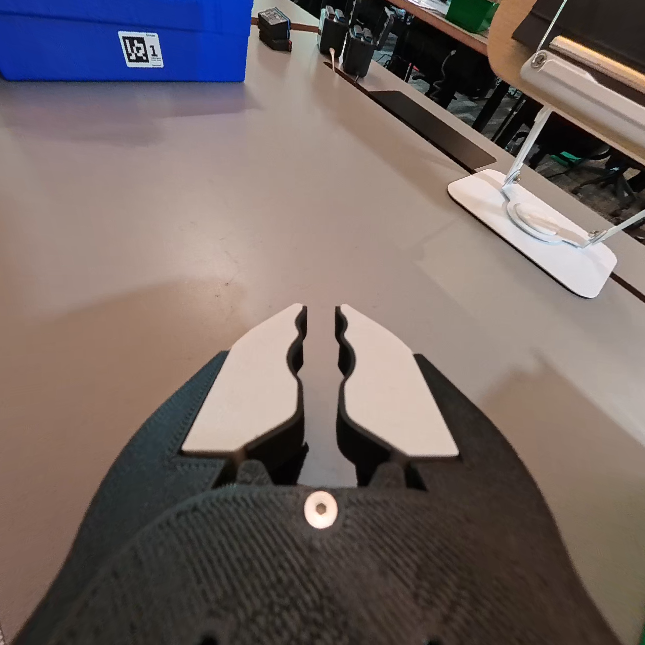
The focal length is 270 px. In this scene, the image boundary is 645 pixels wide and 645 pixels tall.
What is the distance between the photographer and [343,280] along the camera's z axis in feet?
0.782

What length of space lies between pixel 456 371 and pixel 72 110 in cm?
43.7

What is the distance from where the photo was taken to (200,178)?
263 millimetres

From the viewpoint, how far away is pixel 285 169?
0.306 m

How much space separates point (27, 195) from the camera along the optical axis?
0.670 ft

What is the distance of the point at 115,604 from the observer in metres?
0.040

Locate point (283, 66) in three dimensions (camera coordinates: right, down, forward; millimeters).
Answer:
(-68, -443, 468)

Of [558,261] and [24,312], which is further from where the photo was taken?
[558,261]

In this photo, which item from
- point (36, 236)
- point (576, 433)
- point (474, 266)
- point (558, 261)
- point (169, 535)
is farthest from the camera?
point (558, 261)

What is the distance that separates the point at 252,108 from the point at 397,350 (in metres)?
0.418

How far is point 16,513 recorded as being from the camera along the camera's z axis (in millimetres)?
117

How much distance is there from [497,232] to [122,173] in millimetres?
416

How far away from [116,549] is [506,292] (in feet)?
1.116

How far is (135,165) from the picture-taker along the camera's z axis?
0.820 feet

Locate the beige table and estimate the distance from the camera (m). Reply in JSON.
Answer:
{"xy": [244, 209], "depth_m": 0.256}

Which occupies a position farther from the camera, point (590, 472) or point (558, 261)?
point (558, 261)

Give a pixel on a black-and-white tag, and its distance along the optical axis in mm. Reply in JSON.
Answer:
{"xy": [125, 40], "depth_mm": 291}

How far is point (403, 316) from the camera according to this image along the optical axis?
23.4 cm

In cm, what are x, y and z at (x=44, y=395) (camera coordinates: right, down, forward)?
(-14.6, 3.8, 14.2)
